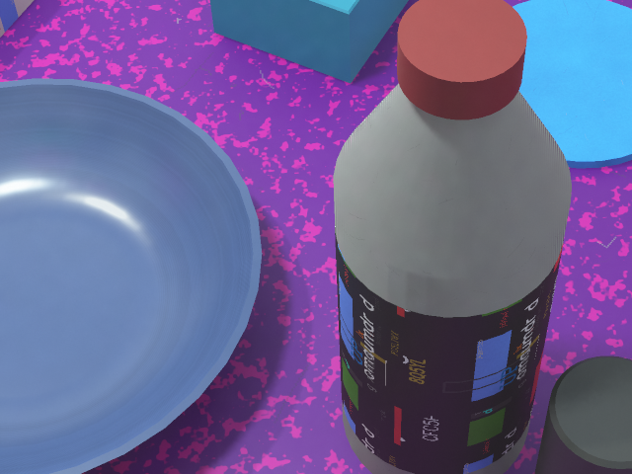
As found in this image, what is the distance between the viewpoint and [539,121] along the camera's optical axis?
35.5 centimetres

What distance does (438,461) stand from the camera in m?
0.43

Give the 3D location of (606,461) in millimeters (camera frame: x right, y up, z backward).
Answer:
(78, -60, -372)

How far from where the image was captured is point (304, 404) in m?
0.47

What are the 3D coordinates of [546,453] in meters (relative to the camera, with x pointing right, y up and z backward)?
(0.066, -0.062, -0.394)

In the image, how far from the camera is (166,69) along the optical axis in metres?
0.56

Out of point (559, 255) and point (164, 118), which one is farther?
point (164, 118)

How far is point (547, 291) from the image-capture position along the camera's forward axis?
1.239 feet

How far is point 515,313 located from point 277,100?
0.687 ft

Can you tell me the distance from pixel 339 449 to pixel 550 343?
3.30 inches

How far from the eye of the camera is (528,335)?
1.265ft

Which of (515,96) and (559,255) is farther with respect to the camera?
(559,255)

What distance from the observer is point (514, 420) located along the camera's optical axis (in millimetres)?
425

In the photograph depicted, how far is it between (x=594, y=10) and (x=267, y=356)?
208mm

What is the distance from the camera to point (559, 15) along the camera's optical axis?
569 millimetres

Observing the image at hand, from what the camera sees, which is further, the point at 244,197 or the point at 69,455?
the point at 244,197

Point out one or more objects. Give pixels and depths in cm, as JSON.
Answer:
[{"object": "bottle", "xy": [447, 249], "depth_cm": 34.4}]

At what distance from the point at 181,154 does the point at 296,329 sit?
79mm
